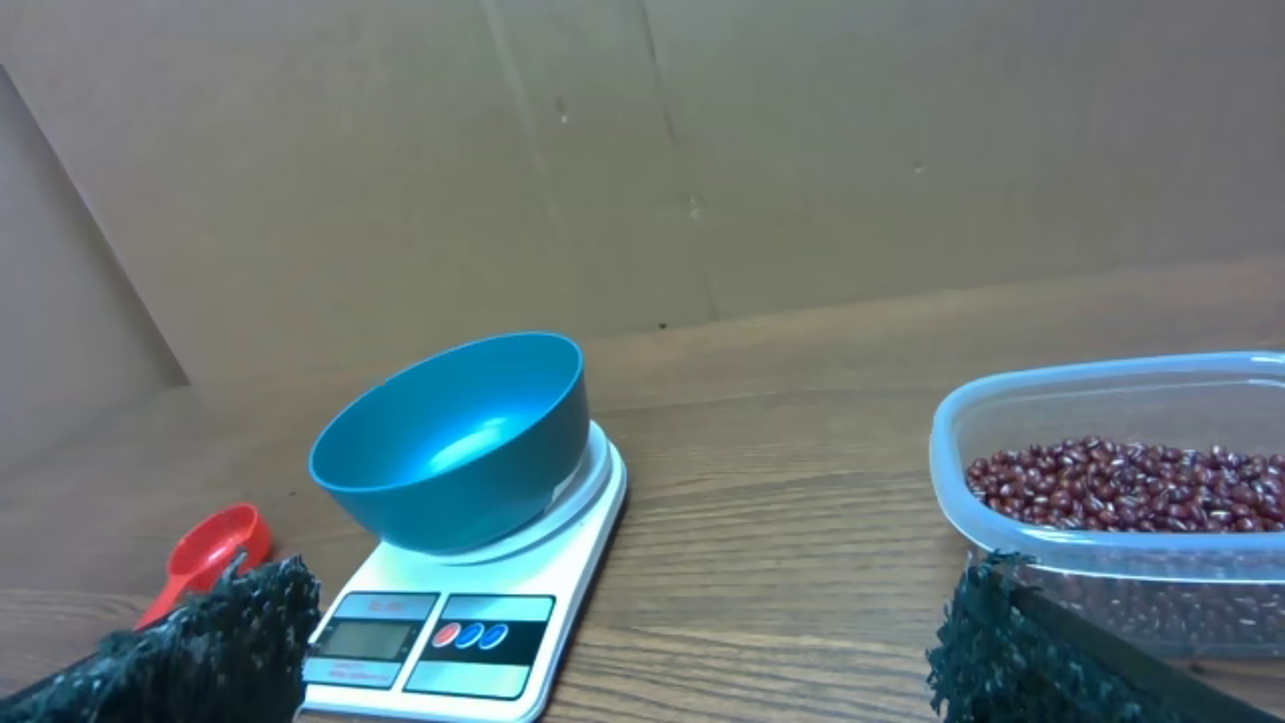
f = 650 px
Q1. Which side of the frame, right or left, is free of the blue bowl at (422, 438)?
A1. right

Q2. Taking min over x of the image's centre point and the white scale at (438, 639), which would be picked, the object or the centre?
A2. the object

